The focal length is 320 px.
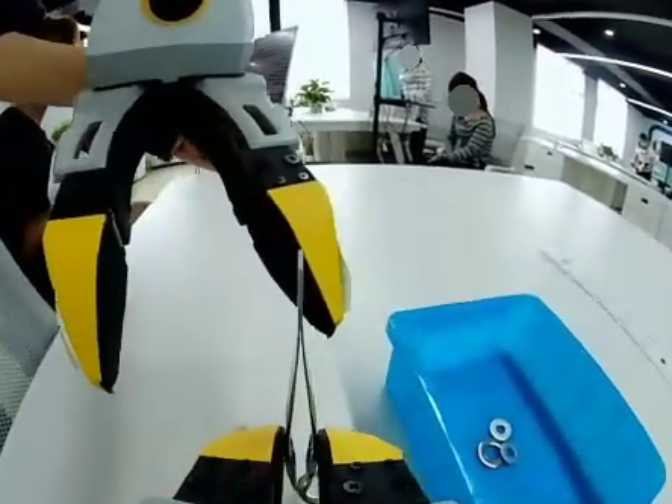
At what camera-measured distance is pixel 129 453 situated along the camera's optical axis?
0.417 ft

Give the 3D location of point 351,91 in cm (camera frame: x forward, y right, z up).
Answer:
(403.1, 26.0, 222.0)

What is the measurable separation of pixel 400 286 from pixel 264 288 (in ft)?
0.414

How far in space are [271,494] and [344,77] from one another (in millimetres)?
4581

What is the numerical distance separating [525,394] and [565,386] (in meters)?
0.031

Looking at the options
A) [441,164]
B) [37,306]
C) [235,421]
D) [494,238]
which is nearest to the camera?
[235,421]

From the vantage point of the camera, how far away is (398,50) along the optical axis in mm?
1617

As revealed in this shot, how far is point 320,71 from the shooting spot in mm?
3836

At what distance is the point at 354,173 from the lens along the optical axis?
0.671 m

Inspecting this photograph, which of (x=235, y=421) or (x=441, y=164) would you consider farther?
(x=441, y=164)

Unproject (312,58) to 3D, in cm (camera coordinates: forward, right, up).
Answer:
(373.6, -24.8, 262.0)

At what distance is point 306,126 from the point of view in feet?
6.919

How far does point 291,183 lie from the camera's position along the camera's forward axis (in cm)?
10.9

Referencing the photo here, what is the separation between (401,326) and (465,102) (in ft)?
6.984

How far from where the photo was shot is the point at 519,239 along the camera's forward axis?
1.351 feet

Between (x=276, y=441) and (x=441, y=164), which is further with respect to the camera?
(x=441, y=164)

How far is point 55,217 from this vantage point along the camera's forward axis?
0.070 metres
